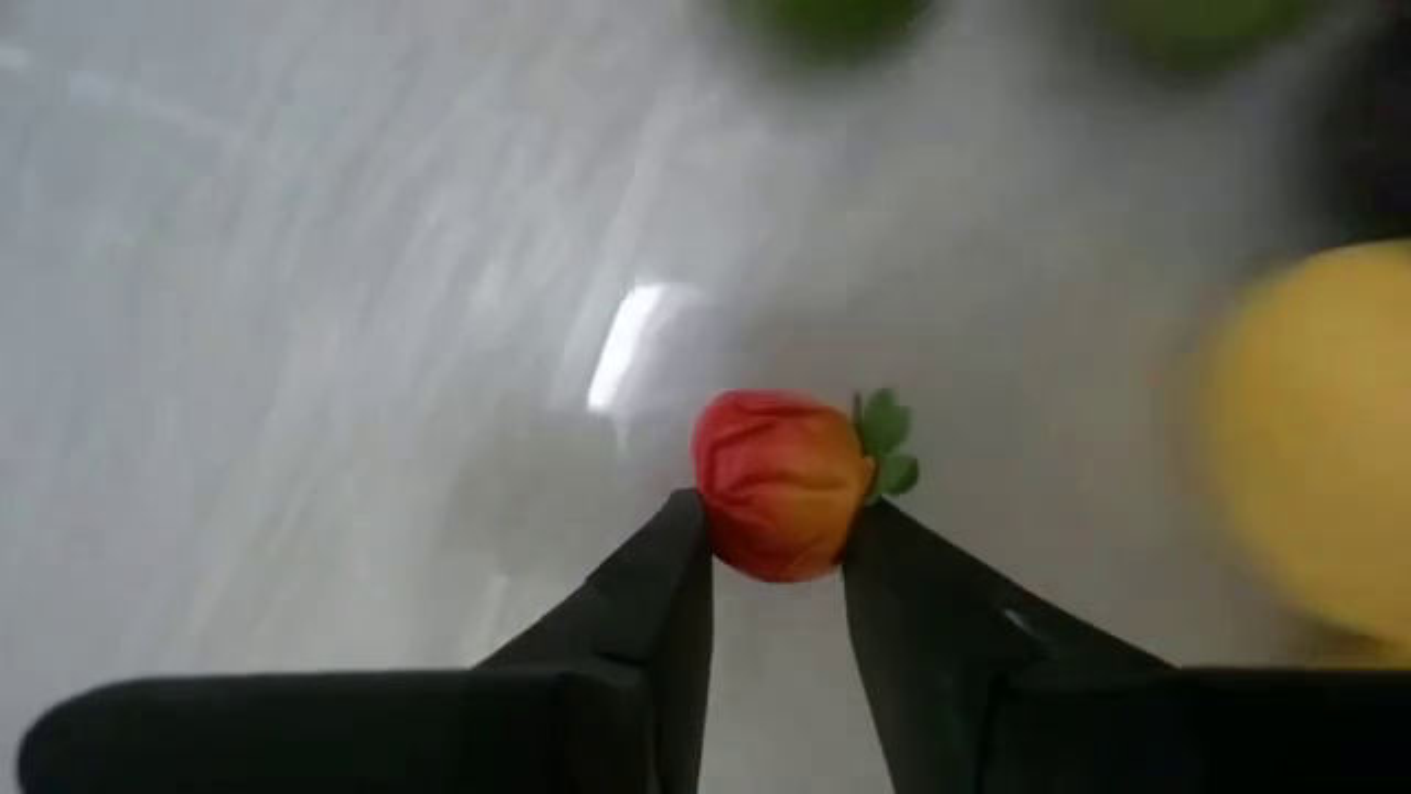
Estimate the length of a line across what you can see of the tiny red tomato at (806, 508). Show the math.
Physical size ≈ 2.7 cm
Edge pixels: (805, 399), (808, 580)
Size in the image = √((808 − 805)² + (580 − 399)²) = 181 px
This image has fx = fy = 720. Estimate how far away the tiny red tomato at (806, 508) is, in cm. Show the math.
Distance = focal length × physical size / size in the image = 720 × 2.7 / 181 = 10.7 cm
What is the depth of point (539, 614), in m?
0.161
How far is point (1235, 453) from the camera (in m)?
0.131
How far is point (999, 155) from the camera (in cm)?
15.0
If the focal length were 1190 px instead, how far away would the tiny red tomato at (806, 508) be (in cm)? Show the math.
Distance = focal length × physical size / size in the image = 1190 × 2.7 / 181 = 17.8 cm
